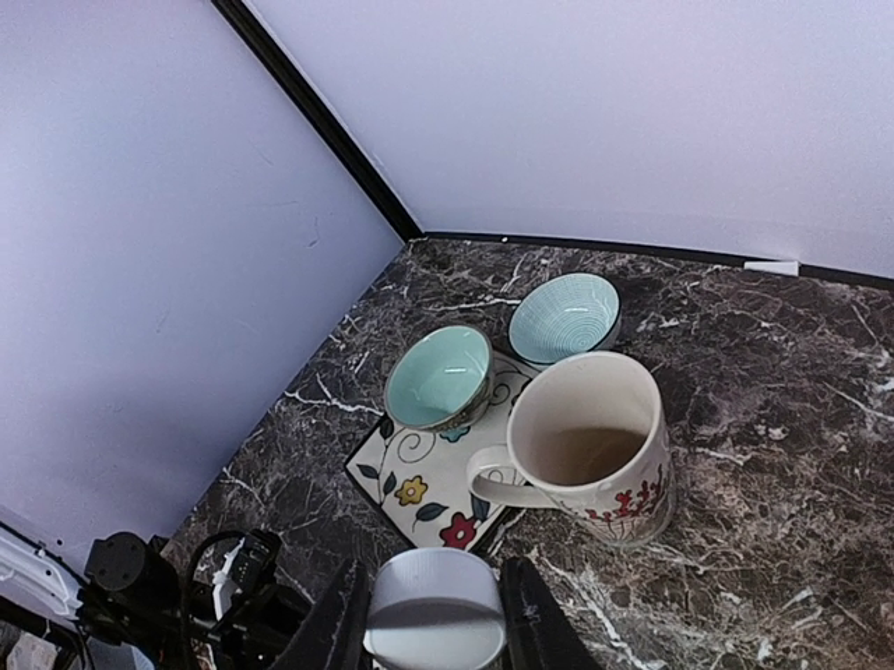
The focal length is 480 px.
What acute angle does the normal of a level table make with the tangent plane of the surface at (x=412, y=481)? approximately 86 degrees
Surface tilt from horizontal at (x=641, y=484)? approximately 88 degrees
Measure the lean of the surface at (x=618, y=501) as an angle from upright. approximately 3 degrees
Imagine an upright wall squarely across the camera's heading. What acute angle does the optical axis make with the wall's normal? approximately 36 degrees
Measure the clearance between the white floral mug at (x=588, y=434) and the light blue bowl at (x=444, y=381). approximately 10 cm
